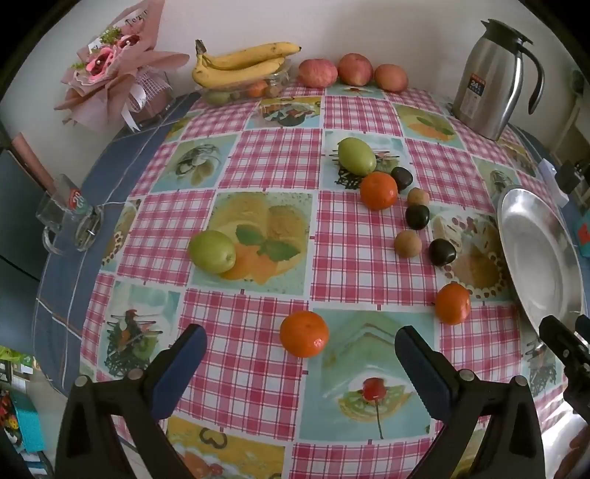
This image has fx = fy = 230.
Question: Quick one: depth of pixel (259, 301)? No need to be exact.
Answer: roughly 8 inches

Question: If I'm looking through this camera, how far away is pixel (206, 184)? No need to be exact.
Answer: roughly 10 inches

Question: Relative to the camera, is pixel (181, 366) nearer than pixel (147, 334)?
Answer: yes

